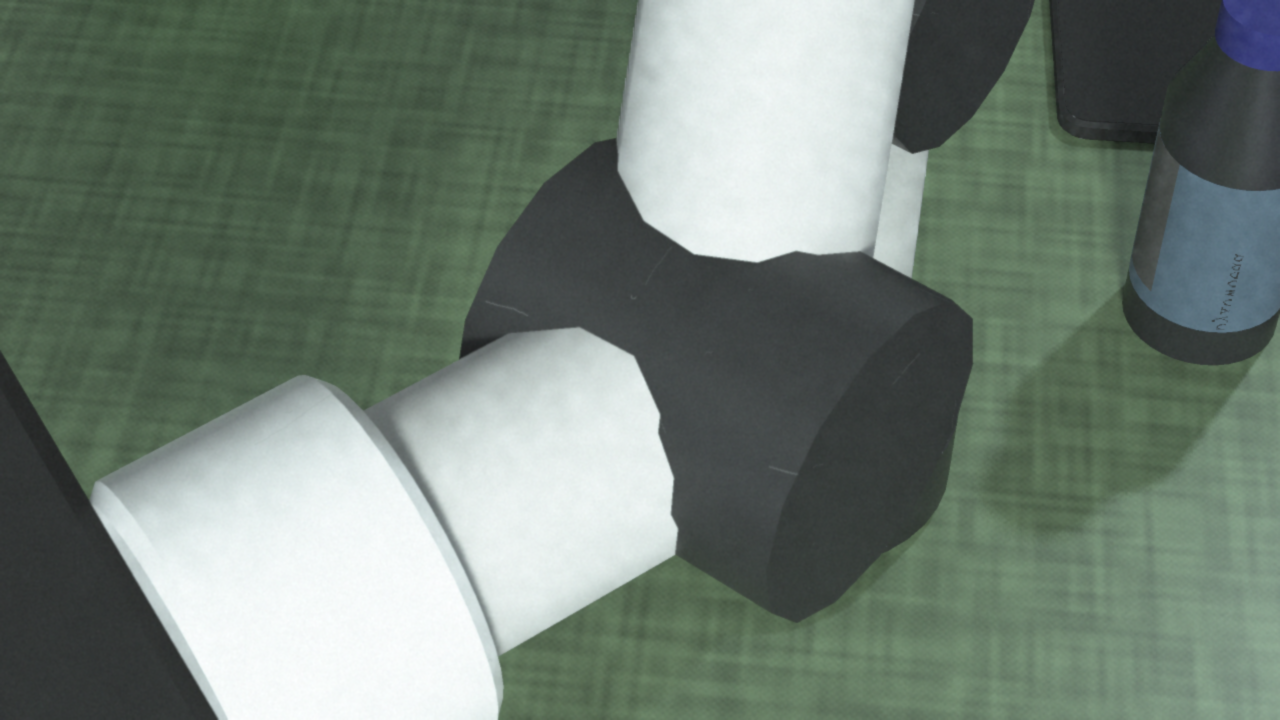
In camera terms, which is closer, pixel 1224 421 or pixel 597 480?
pixel 597 480

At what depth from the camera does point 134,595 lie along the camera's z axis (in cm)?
45.9

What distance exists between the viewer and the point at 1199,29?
94.0 cm

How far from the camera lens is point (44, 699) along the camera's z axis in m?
0.448

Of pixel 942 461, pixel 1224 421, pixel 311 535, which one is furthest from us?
pixel 1224 421

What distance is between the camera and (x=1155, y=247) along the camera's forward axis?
2.671ft

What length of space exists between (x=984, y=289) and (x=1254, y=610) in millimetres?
149

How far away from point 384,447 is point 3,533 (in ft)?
0.226

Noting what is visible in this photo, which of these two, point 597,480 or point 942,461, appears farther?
point 942,461

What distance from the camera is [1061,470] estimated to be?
2.623 ft

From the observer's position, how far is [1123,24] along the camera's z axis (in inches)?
37.03

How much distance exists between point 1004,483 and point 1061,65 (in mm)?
195

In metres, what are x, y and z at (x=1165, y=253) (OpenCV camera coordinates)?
(0.163, -0.033, 0.811)

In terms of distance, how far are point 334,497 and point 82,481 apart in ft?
1.170

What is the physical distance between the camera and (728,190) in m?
0.483

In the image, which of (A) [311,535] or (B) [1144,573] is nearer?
(A) [311,535]

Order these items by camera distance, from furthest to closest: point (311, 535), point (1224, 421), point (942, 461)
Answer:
point (1224, 421)
point (942, 461)
point (311, 535)

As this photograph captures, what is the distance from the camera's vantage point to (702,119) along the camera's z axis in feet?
1.591

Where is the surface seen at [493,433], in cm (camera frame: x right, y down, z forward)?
(-2.6, 1.3, 47.0)

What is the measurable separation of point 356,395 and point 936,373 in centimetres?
34.8

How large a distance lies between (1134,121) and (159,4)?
35.2 centimetres

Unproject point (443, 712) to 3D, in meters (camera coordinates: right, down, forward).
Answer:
(-0.035, 0.062, 0.461)

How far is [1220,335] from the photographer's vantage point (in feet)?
2.700
